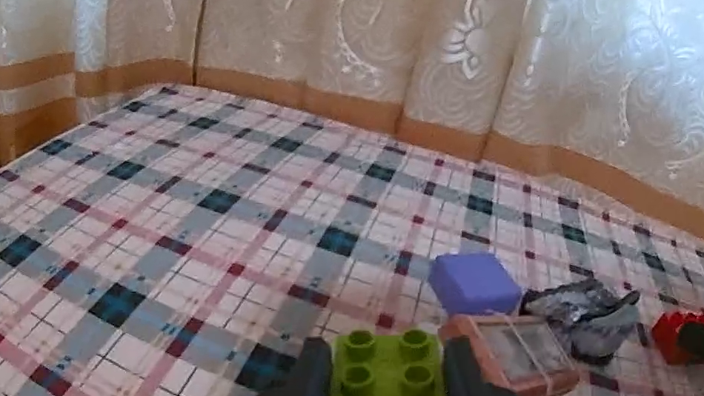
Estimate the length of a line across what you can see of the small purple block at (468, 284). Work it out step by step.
Physical span ≈ 4.1 cm
Opposite edges: (429, 284), (516, 284)
Span in the image = 516 - 429 = 87 px
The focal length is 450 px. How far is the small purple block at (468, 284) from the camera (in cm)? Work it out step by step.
Depth = focal length × physical span / span in the image = 450 × 4.1 / 87 = 21.2 cm
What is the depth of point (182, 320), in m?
0.166
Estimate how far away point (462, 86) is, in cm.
31.8
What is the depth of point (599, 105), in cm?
33.8
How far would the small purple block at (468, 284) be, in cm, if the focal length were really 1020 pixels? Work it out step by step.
Depth = focal length × physical span / span in the image = 1020 × 4.1 / 87 = 48.1 cm
